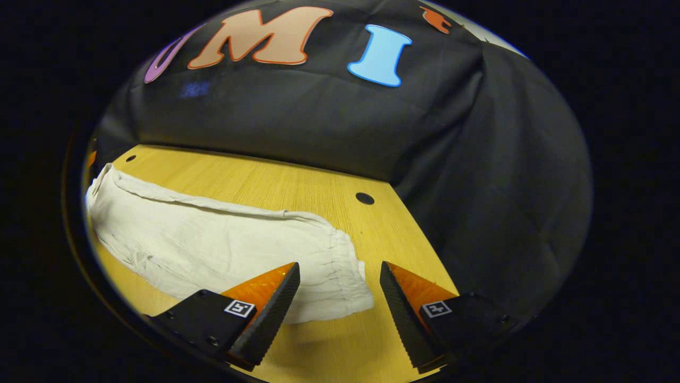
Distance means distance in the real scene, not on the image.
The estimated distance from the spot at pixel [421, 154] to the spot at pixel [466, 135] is 0.252 meters.
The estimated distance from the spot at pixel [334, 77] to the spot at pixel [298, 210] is 0.410 meters.
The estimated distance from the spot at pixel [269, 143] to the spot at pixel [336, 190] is 0.255 meters.
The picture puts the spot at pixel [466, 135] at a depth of 0.532 meters.
